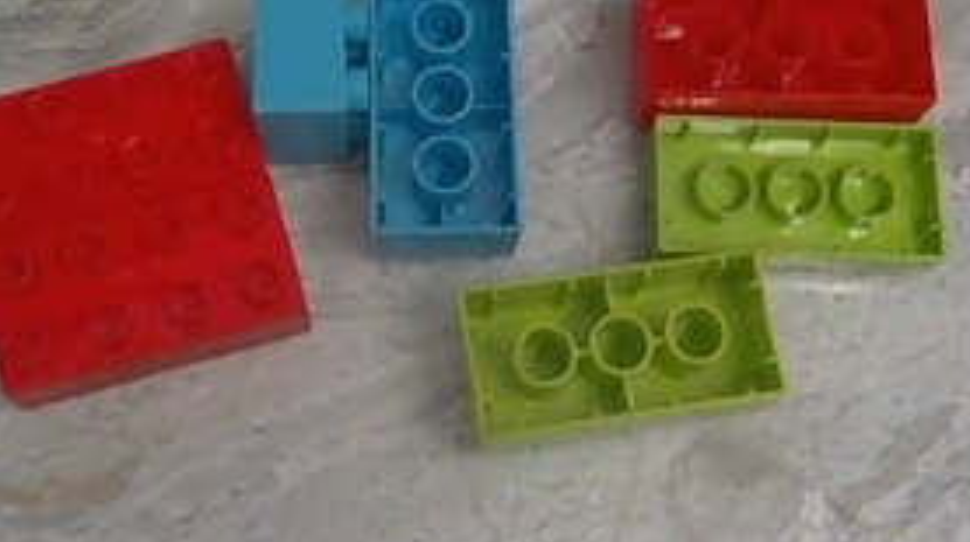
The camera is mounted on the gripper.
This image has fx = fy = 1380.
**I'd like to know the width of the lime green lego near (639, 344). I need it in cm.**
That'd be about 3.2 cm.

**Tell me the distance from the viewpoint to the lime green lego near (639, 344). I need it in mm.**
The depth is 286 mm.

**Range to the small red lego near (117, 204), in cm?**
About 28.6 cm.

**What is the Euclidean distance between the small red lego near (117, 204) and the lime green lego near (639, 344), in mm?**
Roughly 112 mm in a straight line.

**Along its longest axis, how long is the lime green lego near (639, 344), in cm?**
I'd say 6.3 cm.

